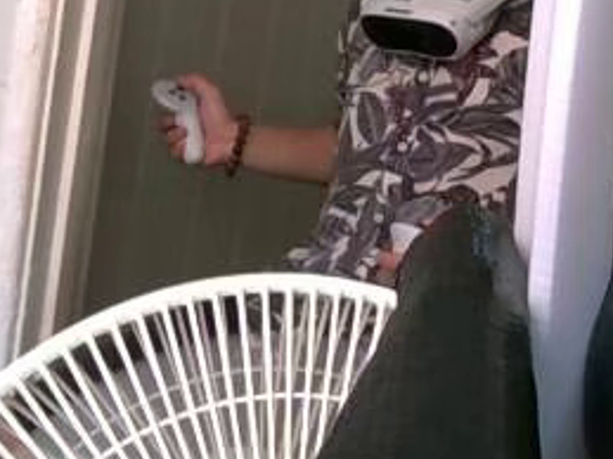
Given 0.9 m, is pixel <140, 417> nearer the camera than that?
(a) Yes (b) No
(a)
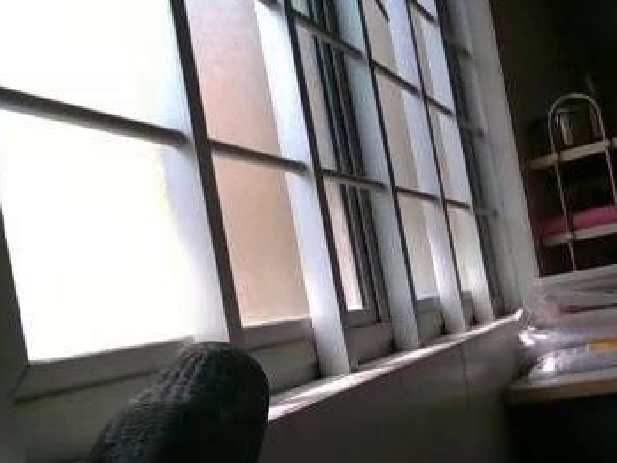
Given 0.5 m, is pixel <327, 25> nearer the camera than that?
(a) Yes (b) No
(b)
